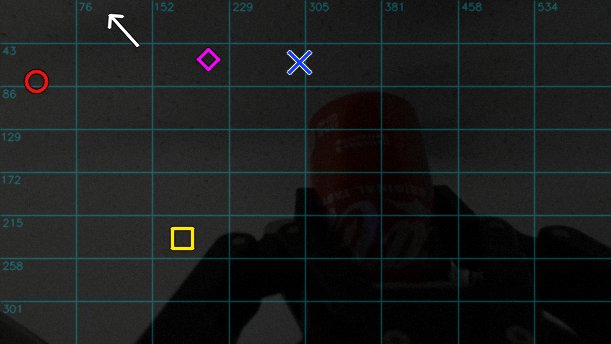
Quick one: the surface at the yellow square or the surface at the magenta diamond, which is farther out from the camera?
The surface at the yellow square.
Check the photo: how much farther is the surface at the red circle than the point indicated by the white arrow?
Roughly 3.0 cm.
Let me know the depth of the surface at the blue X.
Roughly 20.1 cm.
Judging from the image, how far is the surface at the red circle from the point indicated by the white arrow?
Roughly 7.5 cm.
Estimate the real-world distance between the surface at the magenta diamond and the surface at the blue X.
Roughly 5.2 cm.
